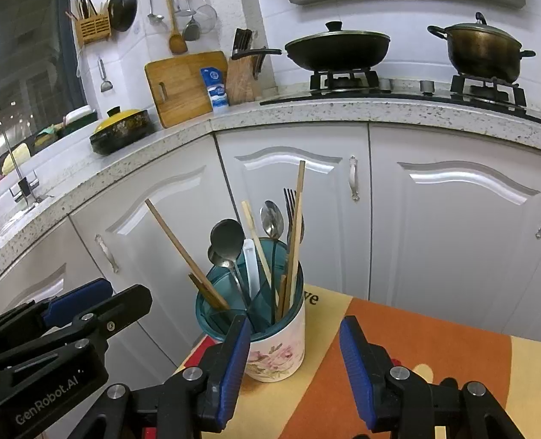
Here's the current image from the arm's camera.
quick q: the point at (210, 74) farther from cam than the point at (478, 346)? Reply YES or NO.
YES
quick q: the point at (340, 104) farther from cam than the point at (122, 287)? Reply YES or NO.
NO
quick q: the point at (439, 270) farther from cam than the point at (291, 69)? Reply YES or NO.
NO
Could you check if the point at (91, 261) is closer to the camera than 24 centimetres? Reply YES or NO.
NO
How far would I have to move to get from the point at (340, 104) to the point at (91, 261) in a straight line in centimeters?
About 63.8 centimetres
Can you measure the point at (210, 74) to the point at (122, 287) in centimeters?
About 85.6 centimetres
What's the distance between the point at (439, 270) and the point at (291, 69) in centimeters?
About 103.6 centimetres
